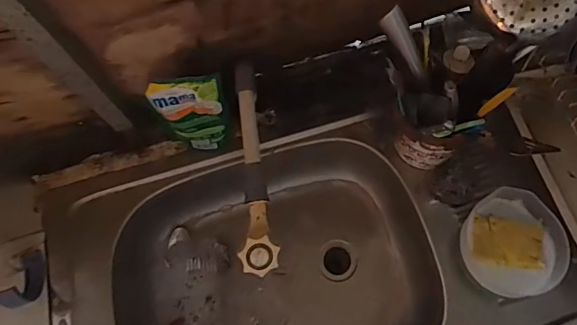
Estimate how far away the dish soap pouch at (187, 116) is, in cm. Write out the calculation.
Endpoints: (146, 98), (225, 98)
True size ≈ 11.8 cm
Size in pixels = 225 - 146 = 79 px
Focal length ≈ 450 px
Distance = focal length · true size / size in pixels = 450 · 11.8 / 79 = 67.2 cm
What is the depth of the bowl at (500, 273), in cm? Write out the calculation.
Endpoints: (513, 186), (513, 298)
True size ≈ 16.3 cm
Size in pixels = 298 - 186 = 112 px
Distance = focal length · true size / size in pixels = 450 · 16.3 / 112 = 65.5 cm
